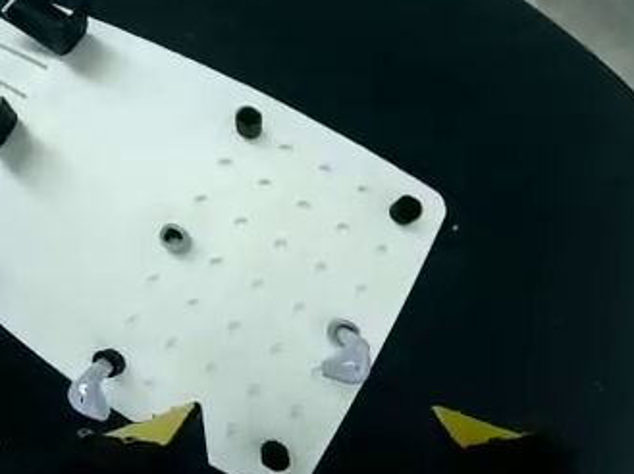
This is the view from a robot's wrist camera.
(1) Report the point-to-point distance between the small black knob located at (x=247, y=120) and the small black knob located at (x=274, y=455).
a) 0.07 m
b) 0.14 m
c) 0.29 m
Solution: b
